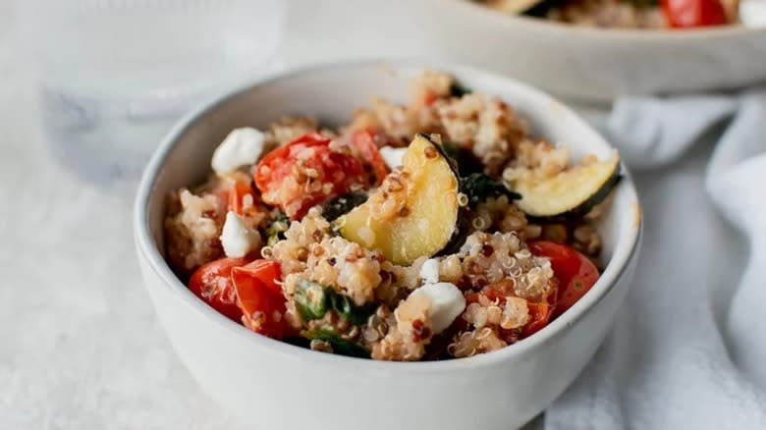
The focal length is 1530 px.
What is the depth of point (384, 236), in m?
0.43
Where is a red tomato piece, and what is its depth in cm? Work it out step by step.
Pixel: (305, 175)
Edges: (255, 185), (360, 164)
Size in pixels = √((360 − 255)² + (185 − 164)²) = 107 px
Physical size ≈ 3.2 cm
Distance from the camera = focal length × physical size ÷ size in pixels = 1530 × 3.2 ÷ 107 = 45.8 cm
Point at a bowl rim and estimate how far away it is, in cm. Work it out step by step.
Pixel: (329, 358)
Edges: (136, 197), (620, 276)
Size in pixels = √((620 − 136)² + (276 − 197)²) = 490 px
Physical size ≈ 13.5 cm
Distance from the camera = focal length × physical size ÷ size in pixels = 1530 × 13.5 ÷ 490 = 42.2 cm
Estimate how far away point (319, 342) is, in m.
0.41
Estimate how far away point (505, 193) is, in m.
0.46
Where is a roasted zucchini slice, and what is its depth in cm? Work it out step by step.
Pixel: (409, 207)
Edges: (373, 248), (450, 159)
Size in pixels = √((450 − 373)² + (248 − 159)²) = 118 px
Physical size ≈ 3.3 cm
Distance from the camera = focal length × physical size ÷ size in pixels = 1530 × 3.3 ÷ 118 = 42.8 cm
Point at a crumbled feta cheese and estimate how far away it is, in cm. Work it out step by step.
Pixel: (238, 150)
Edges: (213, 168), (261, 133)
Size in pixels = √((261 − 213)² + (168 − 133)²) = 59 px
Physical size ≈ 1.8 cm
Distance from the camera = focal length × physical size ÷ size in pixels = 1530 × 1.8 ÷ 59 = 46.7 cm
